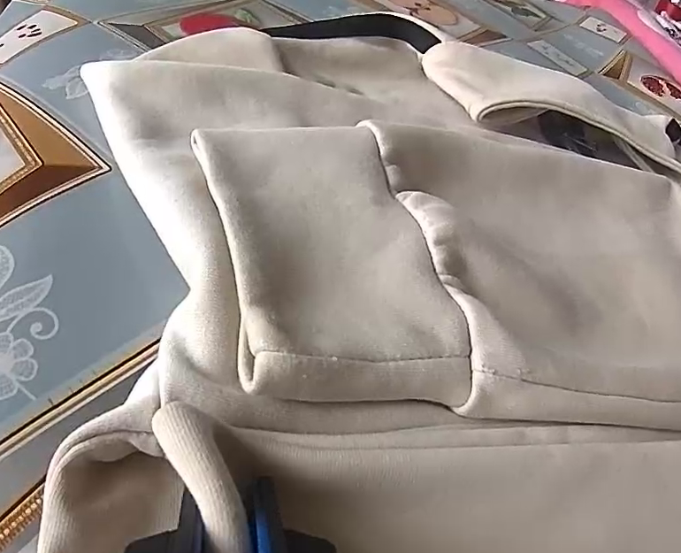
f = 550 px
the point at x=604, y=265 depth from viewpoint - 23 cm.
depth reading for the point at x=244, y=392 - 12 cm.
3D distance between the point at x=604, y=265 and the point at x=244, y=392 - 18 cm.
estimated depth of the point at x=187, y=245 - 15 cm.
